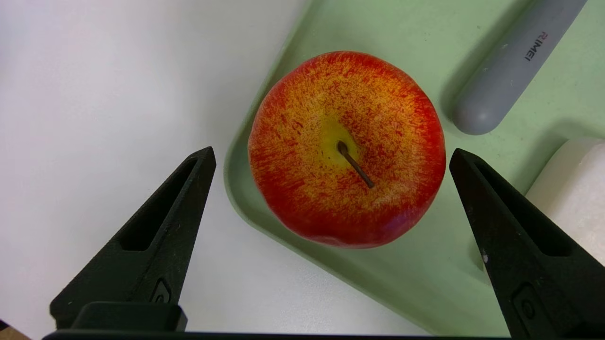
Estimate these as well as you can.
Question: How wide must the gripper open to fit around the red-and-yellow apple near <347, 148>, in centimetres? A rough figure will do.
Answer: approximately 7 cm

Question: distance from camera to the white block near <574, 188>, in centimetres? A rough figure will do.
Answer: approximately 14 cm

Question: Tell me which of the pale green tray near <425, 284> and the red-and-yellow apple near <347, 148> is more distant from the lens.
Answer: the pale green tray

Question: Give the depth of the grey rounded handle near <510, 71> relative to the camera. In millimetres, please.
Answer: approximately 139 mm

